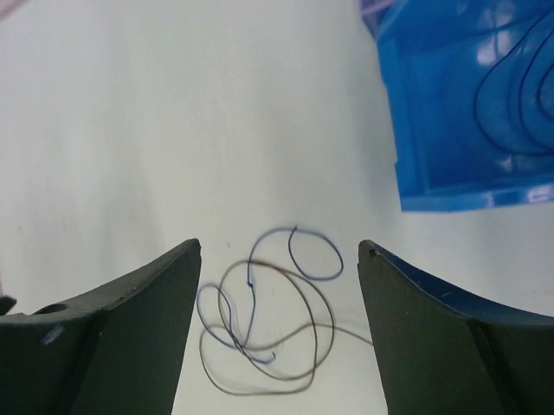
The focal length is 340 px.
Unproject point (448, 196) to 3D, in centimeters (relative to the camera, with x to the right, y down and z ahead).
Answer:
(10.5, -0.8, 21.0)

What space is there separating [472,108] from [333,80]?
0.133 m

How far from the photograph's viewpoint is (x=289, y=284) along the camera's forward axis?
0.389m

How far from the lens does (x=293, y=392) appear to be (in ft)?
1.300

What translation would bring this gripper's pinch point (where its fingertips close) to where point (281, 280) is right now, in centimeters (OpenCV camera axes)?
(0.2, 6.5, 24.3)

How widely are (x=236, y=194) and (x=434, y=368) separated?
35.1 centimetres

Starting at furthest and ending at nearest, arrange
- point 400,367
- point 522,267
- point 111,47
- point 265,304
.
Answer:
point 111,47 → point 265,304 → point 522,267 → point 400,367

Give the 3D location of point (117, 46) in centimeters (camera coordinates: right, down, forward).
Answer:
(-23.6, -23.7, 48.4)

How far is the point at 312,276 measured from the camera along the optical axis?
1.231 ft

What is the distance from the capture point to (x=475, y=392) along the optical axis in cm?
6.4

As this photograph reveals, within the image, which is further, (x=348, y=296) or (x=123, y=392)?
(x=348, y=296)

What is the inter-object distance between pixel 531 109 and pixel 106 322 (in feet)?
1.099

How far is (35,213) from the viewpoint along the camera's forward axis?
23.83 inches

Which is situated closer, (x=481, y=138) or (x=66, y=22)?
(x=481, y=138)

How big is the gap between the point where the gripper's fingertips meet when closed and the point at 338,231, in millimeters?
218

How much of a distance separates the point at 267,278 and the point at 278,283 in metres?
0.014

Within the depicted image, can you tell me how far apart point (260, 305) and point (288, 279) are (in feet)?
0.175

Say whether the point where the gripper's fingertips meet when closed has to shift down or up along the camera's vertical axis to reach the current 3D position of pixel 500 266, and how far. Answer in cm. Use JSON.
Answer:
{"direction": "down", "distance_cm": 3.3}

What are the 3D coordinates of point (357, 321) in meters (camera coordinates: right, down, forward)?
(0.081, 0.118, 0.356)

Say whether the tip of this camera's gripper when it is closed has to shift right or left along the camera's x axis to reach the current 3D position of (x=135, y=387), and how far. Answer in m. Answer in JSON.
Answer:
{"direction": "left", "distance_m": 0.036}

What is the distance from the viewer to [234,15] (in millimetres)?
394

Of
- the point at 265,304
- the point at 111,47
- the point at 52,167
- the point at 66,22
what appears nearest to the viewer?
the point at 265,304

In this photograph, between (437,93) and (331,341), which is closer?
(437,93)

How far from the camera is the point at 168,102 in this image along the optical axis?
0.449 meters

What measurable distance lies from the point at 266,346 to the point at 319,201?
7.48 inches

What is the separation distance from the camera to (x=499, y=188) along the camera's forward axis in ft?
0.644

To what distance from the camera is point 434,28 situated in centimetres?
26.3
